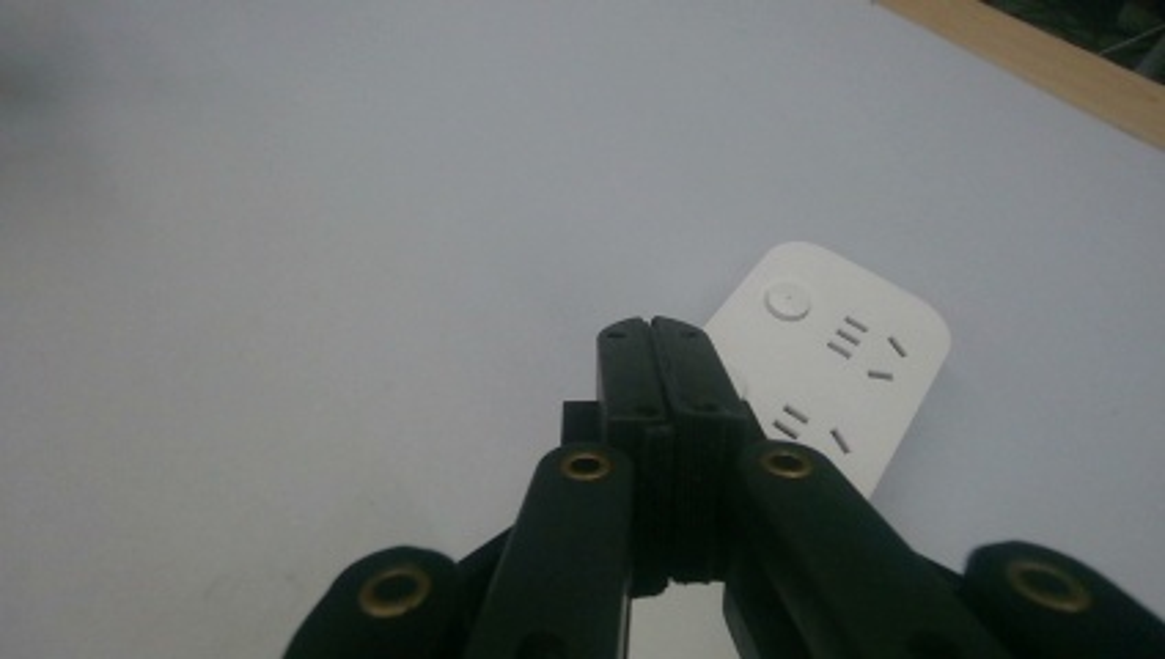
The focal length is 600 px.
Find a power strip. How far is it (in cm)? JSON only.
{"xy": [831, 341], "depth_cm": 19.4}
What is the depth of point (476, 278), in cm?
24.8
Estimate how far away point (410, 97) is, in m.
0.317
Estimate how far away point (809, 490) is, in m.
0.066
